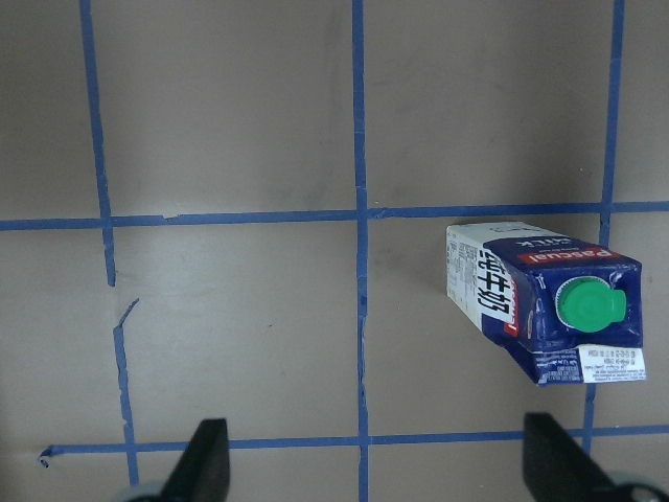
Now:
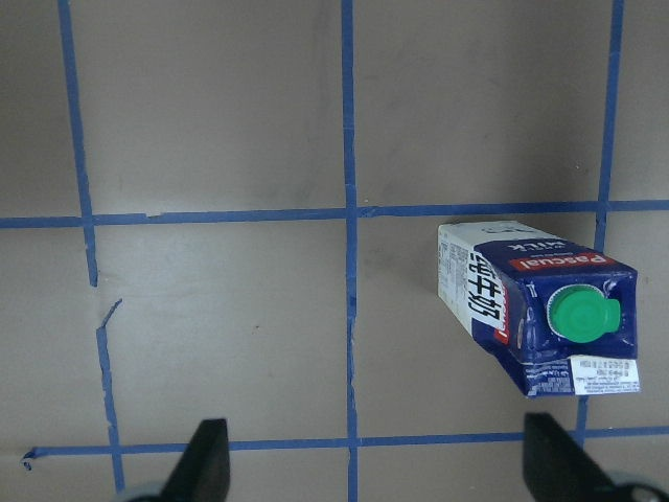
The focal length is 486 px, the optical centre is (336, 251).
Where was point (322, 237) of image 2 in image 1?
[334, 238]
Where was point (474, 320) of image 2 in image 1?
[483, 315]
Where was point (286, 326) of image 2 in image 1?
[299, 325]
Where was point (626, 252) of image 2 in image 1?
[629, 252]
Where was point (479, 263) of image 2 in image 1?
[488, 259]
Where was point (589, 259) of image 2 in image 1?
[594, 253]
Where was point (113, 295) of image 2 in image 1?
[130, 295]
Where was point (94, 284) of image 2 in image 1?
[112, 284]
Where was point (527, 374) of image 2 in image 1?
[537, 363]
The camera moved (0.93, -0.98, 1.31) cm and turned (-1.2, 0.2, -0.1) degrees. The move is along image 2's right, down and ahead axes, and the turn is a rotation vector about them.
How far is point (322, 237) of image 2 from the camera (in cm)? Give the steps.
In image 1: (334, 238)
Lens distortion: small
Without the rotation = (334, 238) rotated by (1.2, -0.2, 0.1) degrees = (332, 228)
Shift in x = 332 − 322 = 10 px
Pixels from centre = 332 − 336 = -4 px
Depth = (focal length × move right − pixels from centre × move ahead) ÷ shift = (486 × 0.93 − (-4) × 1.31) ÷ 10 = (451.98 − (-5.24)) ÷ 10 = 457.22 ÷ 10 = 45.7 cm
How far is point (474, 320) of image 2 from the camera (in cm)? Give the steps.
In image 1: (483, 315)
Lens distortion: small
Without the rotation = (483, 315) rotated by (1.2, -0.2, 0.1) degrees = (481, 305)
Shift in y = 305 − 320 = -15 px
Pixels from centre = 305 − 251 = 54 px
Depth = (focal length × move down − pixels from centre × move ahead) ÷ shift = (486 × (-0.98) − 54 × 1.31) ÷ (-15) = (-476.28 − 70.74) ÷ (-15) = -547.02 ÷ (-15) = 36.5 cm
